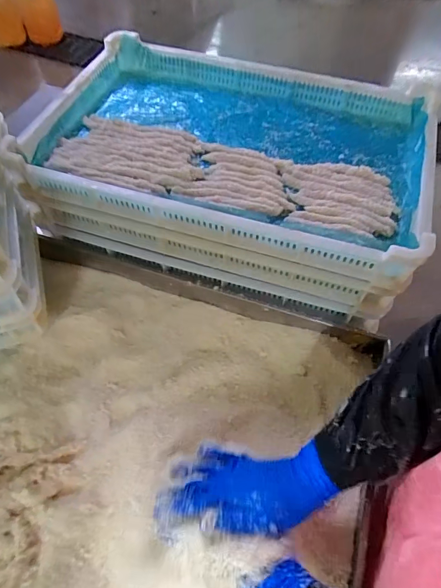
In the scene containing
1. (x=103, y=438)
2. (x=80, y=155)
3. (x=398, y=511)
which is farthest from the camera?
(x=80, y=155)

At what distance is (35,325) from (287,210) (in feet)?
1.250

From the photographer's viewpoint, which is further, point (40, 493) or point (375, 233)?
point (375, 233)

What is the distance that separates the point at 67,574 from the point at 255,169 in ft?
1.906

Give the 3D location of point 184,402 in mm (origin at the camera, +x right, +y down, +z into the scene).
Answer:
(-54, 162, 561)

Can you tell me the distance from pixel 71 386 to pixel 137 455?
0.153 m

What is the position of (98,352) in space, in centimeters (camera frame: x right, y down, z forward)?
(-19.3, 9.3, 59.8)

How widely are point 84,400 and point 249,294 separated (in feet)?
0.966

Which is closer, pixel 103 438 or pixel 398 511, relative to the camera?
pixel 398 511

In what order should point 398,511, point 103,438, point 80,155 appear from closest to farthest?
point 398,511, point 103,438, point 80,155

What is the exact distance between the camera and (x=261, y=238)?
1.672 feet

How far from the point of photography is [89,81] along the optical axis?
70.0cm

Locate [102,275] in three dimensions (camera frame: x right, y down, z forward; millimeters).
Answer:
(-206, -31, 671)

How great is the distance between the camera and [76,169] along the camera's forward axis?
1.930 feet

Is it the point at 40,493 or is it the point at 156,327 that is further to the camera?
the point at 156,327

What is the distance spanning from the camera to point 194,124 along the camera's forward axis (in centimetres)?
66.8

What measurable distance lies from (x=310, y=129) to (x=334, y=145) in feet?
0.183

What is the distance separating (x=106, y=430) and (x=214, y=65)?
676mm

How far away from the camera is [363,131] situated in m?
0.670

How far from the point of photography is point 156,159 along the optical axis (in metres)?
0.592

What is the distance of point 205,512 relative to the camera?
381 mm

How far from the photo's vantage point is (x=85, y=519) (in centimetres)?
45.2

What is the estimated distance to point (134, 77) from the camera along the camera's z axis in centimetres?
76.8
